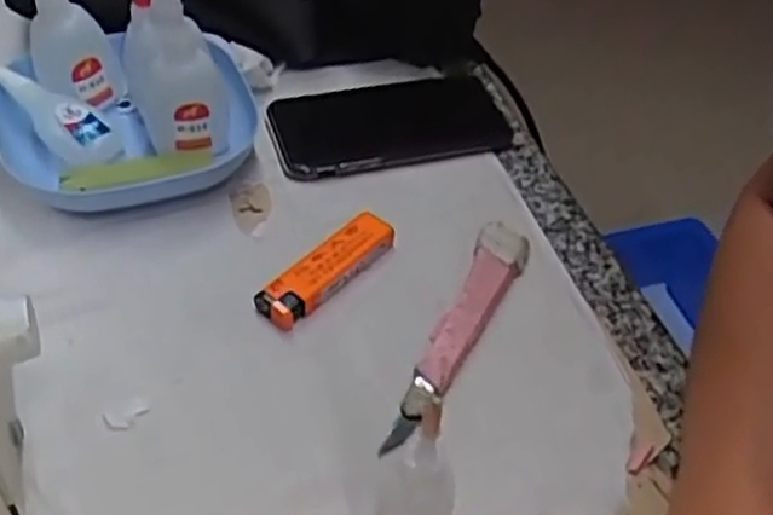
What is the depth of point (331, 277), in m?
0.43
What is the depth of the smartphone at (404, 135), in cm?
53.0
